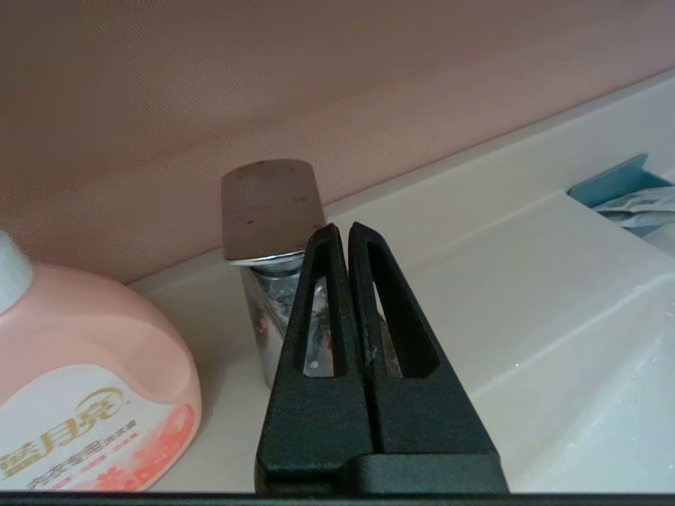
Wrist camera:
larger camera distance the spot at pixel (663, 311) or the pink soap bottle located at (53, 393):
the spot at pixel (663, 311)
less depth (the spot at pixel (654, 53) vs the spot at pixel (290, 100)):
the spot at pixel (290, 100)
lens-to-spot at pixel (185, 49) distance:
9 in
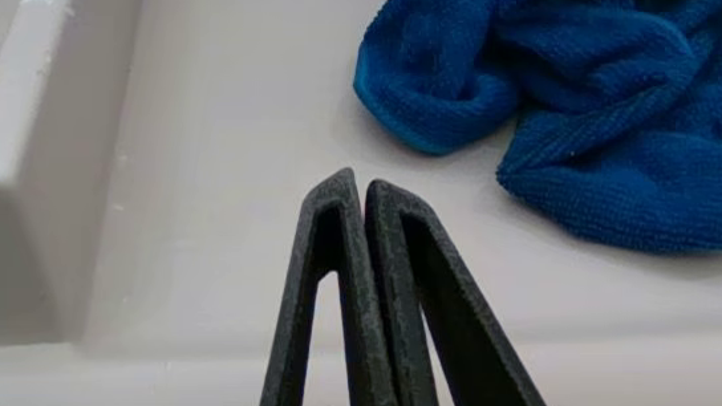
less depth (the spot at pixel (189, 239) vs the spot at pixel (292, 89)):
the spot at pixel (189, 239)
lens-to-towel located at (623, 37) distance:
10 in
